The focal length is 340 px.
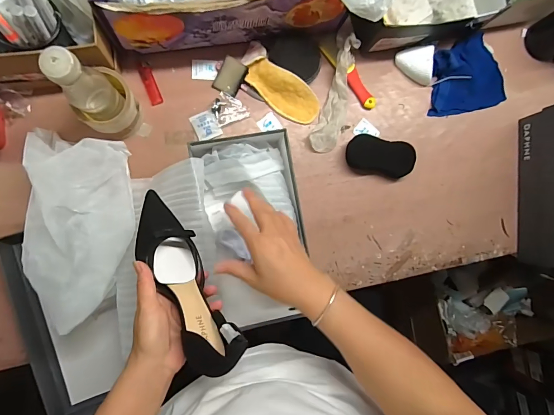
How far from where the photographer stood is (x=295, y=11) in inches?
21.71

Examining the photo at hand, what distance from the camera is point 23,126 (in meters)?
0.57

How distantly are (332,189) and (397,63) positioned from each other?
0.28m

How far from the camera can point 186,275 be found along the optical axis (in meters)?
0.45

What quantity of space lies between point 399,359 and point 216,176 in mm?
369

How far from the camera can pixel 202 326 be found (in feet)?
1.32

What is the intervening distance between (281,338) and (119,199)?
42.0 centimetres

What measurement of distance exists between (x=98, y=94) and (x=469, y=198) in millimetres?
683

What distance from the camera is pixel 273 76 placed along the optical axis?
601 mm

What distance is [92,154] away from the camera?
492 mm

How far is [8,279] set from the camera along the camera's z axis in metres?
0.52

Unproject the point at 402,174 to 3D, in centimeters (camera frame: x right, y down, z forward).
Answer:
(23.8, -6.2, 65.1)

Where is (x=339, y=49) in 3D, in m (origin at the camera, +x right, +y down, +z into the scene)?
(0.113, -0.287, 0.624)

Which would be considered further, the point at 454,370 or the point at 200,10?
the point at 454,370

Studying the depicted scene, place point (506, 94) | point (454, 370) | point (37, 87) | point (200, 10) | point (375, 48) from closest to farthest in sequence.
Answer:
point (200, 10), point (37, 87), point (375, 48), point (506, 94), point (454, 370)

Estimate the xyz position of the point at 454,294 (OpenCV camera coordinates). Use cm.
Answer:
(52.6, 25.7, 101.8)

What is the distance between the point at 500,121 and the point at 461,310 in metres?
0.58

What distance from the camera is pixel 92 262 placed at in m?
0.46

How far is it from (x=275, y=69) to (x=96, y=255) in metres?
0.41

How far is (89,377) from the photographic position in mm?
558

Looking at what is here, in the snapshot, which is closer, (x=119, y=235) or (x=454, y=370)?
(x=119, y=235)

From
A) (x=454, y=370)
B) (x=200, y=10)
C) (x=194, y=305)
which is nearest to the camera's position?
(x=194, y=305)

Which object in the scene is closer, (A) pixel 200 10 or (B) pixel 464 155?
(A) pixel 200 10
